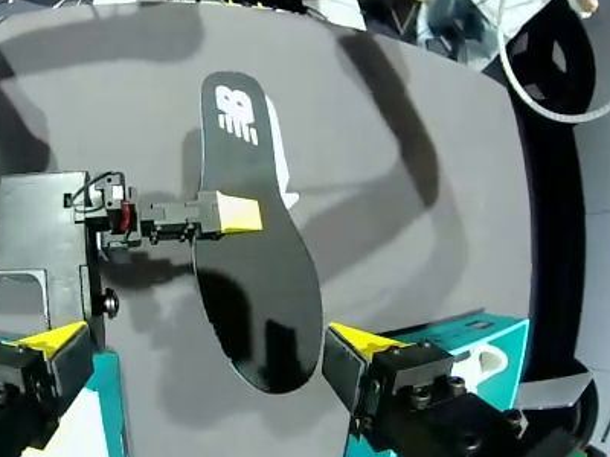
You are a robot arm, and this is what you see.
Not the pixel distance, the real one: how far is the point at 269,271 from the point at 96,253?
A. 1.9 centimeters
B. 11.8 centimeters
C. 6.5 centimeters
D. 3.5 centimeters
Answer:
B
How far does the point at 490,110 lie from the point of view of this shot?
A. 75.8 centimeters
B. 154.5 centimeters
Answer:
A
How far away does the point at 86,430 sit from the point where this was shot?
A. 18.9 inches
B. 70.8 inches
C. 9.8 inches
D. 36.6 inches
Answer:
C
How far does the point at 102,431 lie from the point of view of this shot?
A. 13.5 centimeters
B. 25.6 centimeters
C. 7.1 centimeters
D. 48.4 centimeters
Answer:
B
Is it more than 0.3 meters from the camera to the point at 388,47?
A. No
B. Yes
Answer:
B
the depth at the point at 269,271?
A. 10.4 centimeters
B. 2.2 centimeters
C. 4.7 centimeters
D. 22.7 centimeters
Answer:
D
